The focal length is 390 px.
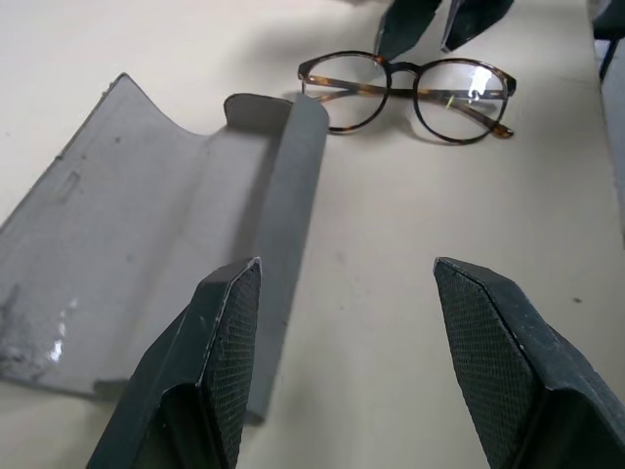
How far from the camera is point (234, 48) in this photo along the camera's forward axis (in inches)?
10.97

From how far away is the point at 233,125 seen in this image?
0.748 ft

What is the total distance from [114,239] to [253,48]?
0.176 meters

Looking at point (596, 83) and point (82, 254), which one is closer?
point (82, 254)

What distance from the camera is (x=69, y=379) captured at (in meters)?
0.144

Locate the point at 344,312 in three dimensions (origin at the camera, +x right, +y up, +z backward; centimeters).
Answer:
(1.2, -3.0, -15.4)

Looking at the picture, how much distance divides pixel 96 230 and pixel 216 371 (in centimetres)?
13.6

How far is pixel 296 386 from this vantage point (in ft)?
0.452

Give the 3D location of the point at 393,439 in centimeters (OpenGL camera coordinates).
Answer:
(2.5, -6.5, -12.3)

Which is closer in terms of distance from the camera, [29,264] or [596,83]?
[29,264]

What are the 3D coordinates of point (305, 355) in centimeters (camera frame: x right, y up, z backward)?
(-0.3, -4.5, -14.5)

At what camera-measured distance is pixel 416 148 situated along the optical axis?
0.677 ft

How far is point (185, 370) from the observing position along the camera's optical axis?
0.060 metres

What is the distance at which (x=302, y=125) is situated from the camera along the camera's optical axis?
7.49 inches

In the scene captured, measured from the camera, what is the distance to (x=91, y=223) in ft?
0.561

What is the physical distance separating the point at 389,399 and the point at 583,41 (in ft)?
0.861

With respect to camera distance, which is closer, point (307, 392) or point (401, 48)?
point (307, 392)

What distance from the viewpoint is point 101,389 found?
140 millimetres

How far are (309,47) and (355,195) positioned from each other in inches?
5.54

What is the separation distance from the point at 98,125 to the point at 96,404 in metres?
0.126

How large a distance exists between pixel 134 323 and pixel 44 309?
0.033 m
